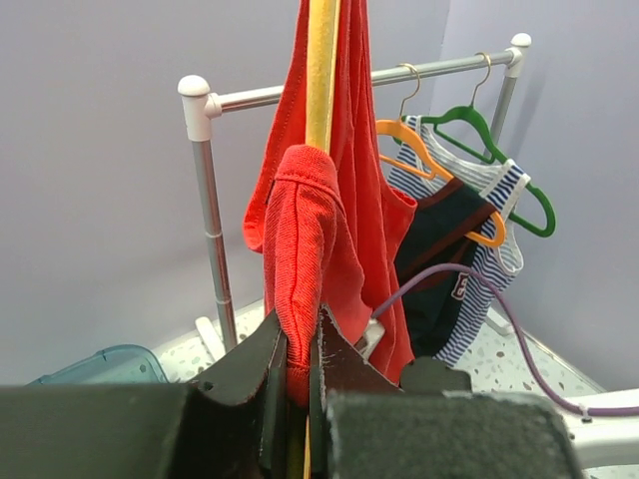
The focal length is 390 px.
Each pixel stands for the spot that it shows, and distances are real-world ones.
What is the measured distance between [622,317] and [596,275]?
90mm

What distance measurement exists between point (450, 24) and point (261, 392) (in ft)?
3.103

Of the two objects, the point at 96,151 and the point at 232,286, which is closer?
the point at 96,151

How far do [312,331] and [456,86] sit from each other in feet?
2.946

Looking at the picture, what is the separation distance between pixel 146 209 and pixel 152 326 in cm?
27.6

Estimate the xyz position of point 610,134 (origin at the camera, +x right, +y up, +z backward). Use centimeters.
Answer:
(48.1, 18.3, -65.0)

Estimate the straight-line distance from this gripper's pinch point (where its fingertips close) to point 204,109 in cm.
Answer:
32.4

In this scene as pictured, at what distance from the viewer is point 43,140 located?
52.1cm

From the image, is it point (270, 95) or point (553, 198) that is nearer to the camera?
point (270, 95)

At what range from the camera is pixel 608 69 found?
62.2 centimetres

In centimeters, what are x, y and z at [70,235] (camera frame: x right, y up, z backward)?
(-40.6, 1.2, -61.2)

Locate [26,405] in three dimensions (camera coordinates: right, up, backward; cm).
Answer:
(-2.5, -1.3, -3.2)

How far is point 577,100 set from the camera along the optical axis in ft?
2.208

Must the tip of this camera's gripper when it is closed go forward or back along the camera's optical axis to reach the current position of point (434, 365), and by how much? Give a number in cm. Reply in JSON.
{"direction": "forward", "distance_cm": 23.4}

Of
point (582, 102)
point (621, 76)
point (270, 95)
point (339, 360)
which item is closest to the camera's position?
point (339, 360)

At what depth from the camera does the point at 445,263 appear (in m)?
0.650

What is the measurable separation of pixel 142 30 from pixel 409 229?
48.1cm

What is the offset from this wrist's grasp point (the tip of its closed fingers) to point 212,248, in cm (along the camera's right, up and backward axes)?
(-14.2, 1.6, -36.7)

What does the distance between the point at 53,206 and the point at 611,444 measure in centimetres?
73.8

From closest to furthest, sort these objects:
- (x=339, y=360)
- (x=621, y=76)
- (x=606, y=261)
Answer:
1. (x=339, y=360)
2. (x=621, y=76)
3. (x=606, y=261)

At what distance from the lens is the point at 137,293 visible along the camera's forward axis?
74.2 centimetres

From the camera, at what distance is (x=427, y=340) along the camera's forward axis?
0.756 m

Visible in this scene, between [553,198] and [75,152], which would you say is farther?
[553,198]

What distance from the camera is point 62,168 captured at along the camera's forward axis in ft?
1.816

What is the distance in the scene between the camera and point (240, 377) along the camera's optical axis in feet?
0.248

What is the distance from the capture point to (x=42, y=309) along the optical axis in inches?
25.55

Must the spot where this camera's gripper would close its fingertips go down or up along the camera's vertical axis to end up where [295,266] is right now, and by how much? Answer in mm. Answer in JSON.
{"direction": "up", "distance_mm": 18}
